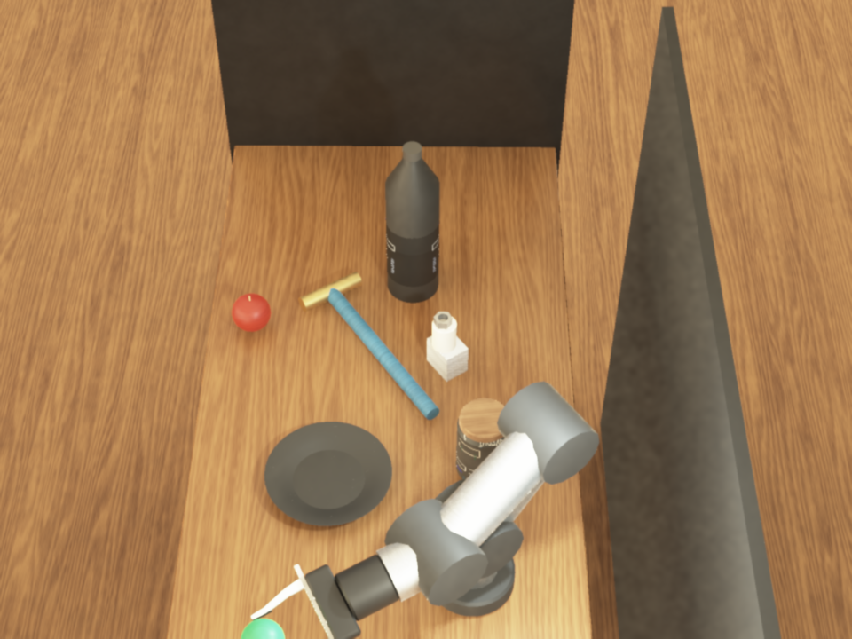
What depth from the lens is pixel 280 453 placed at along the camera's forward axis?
228.1 cm

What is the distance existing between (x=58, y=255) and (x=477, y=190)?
1509mm

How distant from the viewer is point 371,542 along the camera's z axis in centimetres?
219.5

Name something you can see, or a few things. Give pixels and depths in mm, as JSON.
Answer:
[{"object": "bottle", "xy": [413, 227], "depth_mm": 2380}, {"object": "hammer", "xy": [368, 337], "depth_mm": 2430}]

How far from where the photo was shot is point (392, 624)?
210.4 cm

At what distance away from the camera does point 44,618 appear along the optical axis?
10.151 ft

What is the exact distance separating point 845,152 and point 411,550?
8.398ft

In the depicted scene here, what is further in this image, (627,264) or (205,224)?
(205,224)

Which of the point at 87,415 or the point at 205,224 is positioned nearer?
the point at 87,415

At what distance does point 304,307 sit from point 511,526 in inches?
25.56

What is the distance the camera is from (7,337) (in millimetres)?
3608

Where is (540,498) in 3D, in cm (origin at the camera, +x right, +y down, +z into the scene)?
(17.4, 27.1, 224.8)

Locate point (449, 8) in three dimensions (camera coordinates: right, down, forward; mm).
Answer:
(40, -533, 2541)

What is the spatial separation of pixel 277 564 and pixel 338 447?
0.732 feet

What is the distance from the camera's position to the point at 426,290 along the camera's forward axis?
2.500 m

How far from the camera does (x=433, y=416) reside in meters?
2.344

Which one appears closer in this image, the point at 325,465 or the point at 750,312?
the point at 325,465

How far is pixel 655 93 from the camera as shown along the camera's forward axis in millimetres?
2627
